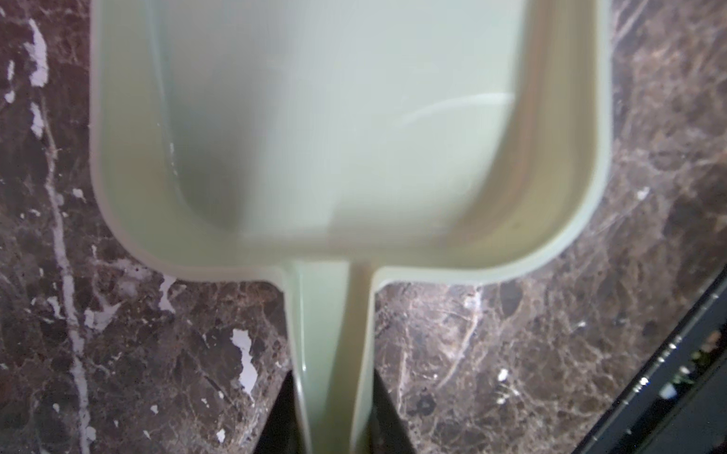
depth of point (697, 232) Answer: 11.6 centimetres.
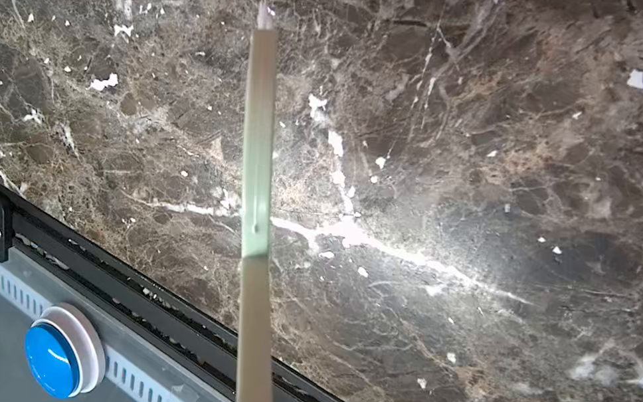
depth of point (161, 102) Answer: 31.3 centimetres.
